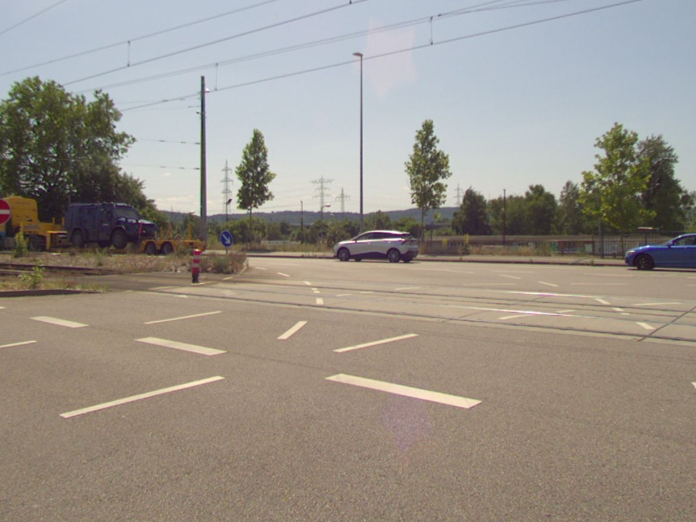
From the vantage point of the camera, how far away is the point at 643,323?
9495mm

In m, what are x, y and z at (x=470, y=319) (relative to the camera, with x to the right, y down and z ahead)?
(1.84, 0.85, 9.88)

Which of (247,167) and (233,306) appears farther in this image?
(247,167)

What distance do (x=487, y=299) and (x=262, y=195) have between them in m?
32.3

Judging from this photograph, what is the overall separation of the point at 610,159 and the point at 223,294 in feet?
82.5

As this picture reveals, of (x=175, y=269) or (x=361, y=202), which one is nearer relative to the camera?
(x=175, y=269)

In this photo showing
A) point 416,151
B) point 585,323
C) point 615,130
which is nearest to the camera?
point 585,323

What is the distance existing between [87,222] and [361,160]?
58.4 feet

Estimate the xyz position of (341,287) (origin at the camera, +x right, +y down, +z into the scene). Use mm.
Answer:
(-170, 611, 15739)

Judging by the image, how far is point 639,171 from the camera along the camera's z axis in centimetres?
3301

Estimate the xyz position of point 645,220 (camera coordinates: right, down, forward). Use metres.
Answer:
(14.98, -2.02, 33.01)

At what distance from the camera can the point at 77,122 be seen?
52837 mm

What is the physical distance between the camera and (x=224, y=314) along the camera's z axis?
10534 millimetres

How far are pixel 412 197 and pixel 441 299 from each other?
88.1 feet

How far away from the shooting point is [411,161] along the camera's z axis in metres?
38.5

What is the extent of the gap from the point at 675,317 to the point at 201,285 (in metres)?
11.0

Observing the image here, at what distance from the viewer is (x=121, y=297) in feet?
43.8

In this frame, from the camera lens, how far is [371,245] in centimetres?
3102

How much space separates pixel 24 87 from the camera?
54084mm

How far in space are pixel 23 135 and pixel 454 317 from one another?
172 ft

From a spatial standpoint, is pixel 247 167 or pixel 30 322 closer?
pixel 30 322

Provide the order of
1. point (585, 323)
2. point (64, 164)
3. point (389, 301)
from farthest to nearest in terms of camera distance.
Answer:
1. point (64, 164)
2. point (389, 301)
3. point (585, 323)

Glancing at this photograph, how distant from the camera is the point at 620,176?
109 feet
